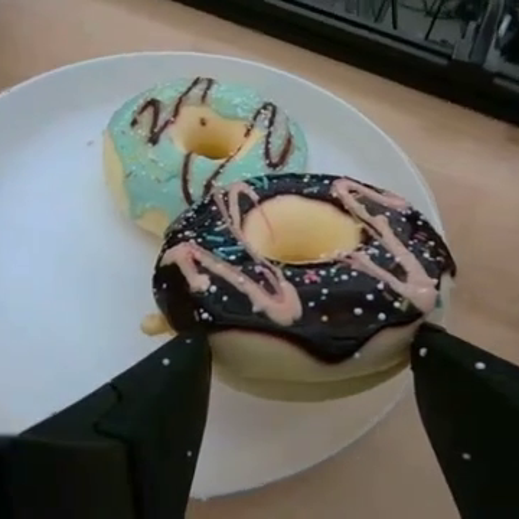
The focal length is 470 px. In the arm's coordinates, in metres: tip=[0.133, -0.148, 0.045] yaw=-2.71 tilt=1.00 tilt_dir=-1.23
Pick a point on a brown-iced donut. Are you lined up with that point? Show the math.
Brown-iced donut: pixel (299, 281)
Where the gripper would land if it went straight down: (311, 341)
Offset right in the picture ≈ -0.006 m
Offset up in the picture ≈ 0.007 m
Picture right, in the arm's axes = (cos(yaw), sin(yaw)) = (cos(-2.71), sin(-2.71)) = (-0.908, -0.418)
Picture up, in the arm's axes = (-sin(yaw), cos(yaw)) = (0.418, -0.908)
Move = offset right × picture right + offset up × picture up = -0.006 × (-0.908, -0.418) + 0.007 × (0.418, -0.908) = (0.008, -0.004) m
New position = tip + move = (0.133, -0.148) + (0.008, -0.004) = (0.141, -0.152) m
Length of the move = √(0.008² + (-0.004)²) = 0.009 m
Lined up (within 0.02 m)? 0.009 < 0.02, so yes
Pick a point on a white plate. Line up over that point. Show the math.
White plate: pixel (5, 260)
Where the gripper would land if it went straight down: (311, 341)
Offset right in the picture ≈ -0.099 m
Offset up in the picture ≈ 0.050 m
Picture right, in the arm's axes = (cos(yaw), sin(yaw)) = (cos(-2.71), sin(-2.71)) = (-0.908, -0.418)
Picture up, in the arm's axes = (-sin(yaw), cos(yaw)) = (0.418, -0.908)
Move = offset right × picture right + offset up × picture up = -0.099 × (-0.908, -0.418) + 0.050 × (0.418, -0.908) = (0.111, -0.004) m
New position = tip + move = (0.133, -0.148) + (0.111, -0.004) = (0.244, -0.152) m
Length of the move = √(0.111² + (-0.004)²) = 0.111 m
Lined up to begin with (within 0.02 m)? 0.111 ≥ 0.02, so no
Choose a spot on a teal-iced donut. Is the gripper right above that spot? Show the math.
Teal-iced donut: pixel (199, 144)
Where the gripper would land if it went straight down: (311, 341)
Offset right in the picture ≈ -0.035 m
Offset up in the picture ≈ 0.104 m
Picture right, in the arm's axes = (cos(yaw), sin(yaw)) = (cos(-2.71), sin(-2.71)) = (-0.908, -0.418)
Picture up, in the arm's axes = (-sin(yaw), cos(yaw)) = (0.418, -0.908)
Move = offset right × picture right + offset up × picture up = -0.035 × (-0.908, -0.418) + 0.104 × (0.418, -0.908) = (0.075, -0.080) m
New position = tip + move = (0.133, -0.148) + (0.075, -0.080) = (0.208, -0.228) m
Length of the move = √(0.075² + (-0.080)²) = 0.110 m
Lined up (within 0.02 m)? 0.110 ≥ 0.02, so no
